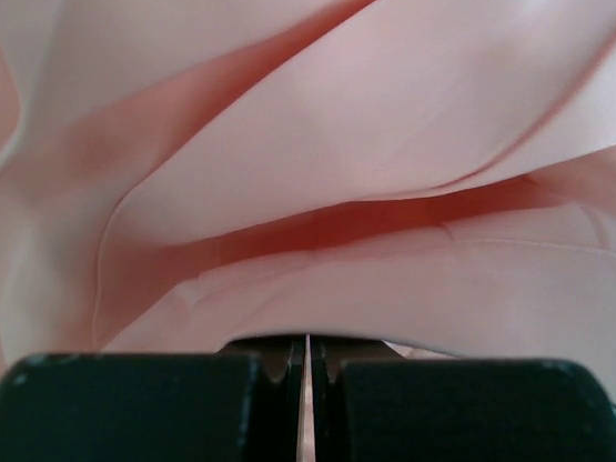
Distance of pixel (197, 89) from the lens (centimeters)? Looks like 12.0cm.
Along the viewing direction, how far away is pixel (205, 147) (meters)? It's about 0.127m away.
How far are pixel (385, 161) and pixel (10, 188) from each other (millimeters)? Roughly 110mm.
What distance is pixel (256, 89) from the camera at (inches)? Approximately 4.8in.
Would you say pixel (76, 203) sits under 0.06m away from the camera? No
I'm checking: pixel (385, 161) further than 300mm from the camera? No
